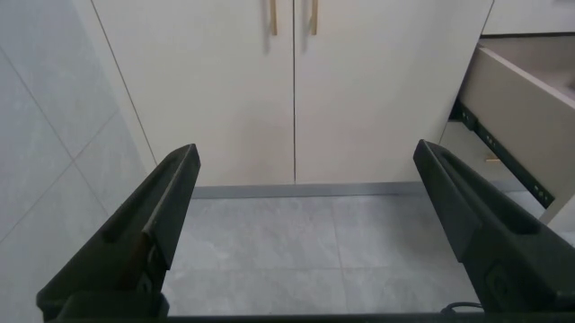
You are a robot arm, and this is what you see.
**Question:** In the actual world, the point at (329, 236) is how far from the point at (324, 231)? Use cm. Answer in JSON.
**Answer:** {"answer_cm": 2.1}

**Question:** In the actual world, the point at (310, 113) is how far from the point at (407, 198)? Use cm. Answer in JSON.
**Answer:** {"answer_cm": 52.0}

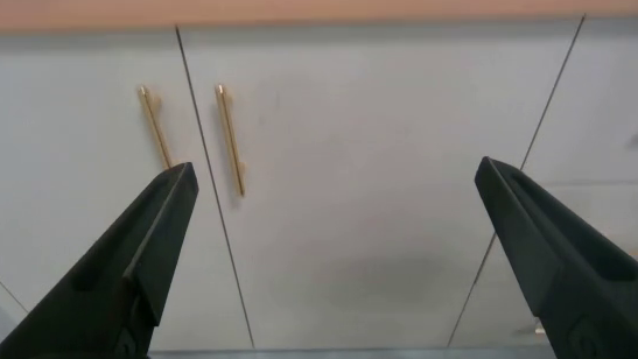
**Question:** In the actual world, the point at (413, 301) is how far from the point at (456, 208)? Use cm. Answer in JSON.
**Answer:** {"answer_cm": 23.1}

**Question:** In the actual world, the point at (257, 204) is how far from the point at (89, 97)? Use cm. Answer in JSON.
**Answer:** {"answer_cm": 22.9}

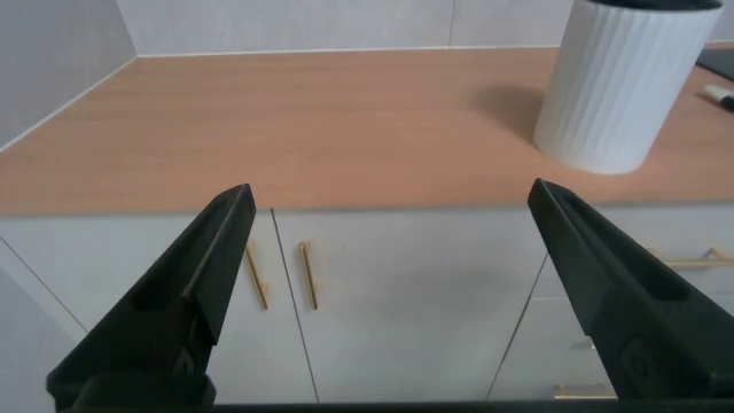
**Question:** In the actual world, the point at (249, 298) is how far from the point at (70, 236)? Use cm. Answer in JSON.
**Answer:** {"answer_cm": 26.8}

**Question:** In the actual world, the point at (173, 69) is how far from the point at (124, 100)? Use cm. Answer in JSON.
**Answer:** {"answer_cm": 18.0}

